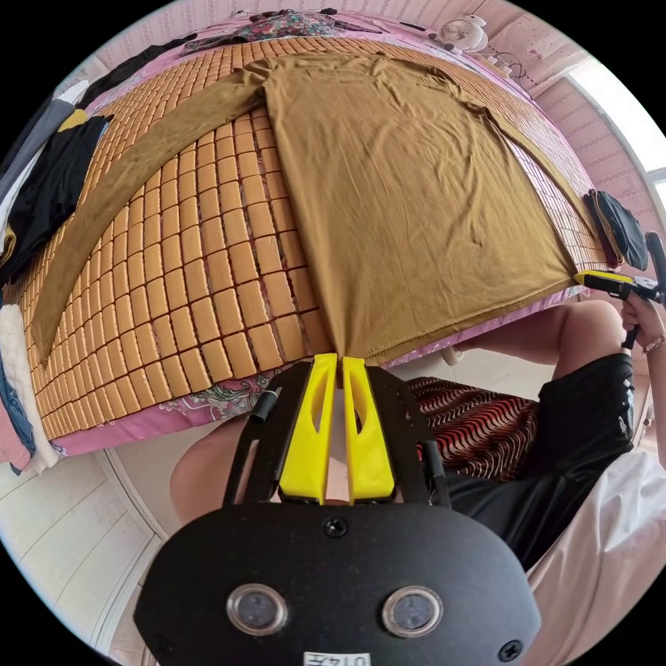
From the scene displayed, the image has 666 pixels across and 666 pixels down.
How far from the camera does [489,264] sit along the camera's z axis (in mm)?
207

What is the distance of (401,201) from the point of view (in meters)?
0.197

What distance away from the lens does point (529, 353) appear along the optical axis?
37.7 centimetres

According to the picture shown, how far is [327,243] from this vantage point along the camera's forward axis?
0.184 metres

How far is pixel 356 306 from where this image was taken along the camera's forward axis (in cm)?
18.4

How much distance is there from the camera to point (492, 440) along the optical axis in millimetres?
255

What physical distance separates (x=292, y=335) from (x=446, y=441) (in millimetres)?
307

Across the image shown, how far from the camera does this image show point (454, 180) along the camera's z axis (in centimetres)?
21.1

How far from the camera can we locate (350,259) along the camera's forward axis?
0.186 m

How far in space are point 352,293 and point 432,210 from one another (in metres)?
0.134

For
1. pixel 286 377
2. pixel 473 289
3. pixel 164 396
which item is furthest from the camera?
pixel 473 289

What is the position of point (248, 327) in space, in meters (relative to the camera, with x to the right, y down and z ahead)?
(-0.068, -0.006, 0.170)

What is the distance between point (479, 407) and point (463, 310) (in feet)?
0.907

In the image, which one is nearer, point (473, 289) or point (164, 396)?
point (164, 396)

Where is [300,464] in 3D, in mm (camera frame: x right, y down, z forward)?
(-11, 43, 63)

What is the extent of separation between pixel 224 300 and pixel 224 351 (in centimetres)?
4.2

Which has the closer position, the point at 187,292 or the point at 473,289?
the point at 187,292

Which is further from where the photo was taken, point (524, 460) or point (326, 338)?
point (524, 460)

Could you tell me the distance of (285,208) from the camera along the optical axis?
18.2cm

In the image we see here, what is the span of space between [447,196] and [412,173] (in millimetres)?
48

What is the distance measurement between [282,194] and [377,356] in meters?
0.175

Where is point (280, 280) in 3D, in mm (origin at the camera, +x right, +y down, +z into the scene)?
(-43, -44, 176)

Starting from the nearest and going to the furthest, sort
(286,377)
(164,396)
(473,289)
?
(286,377) < (164,396) < (473,289)
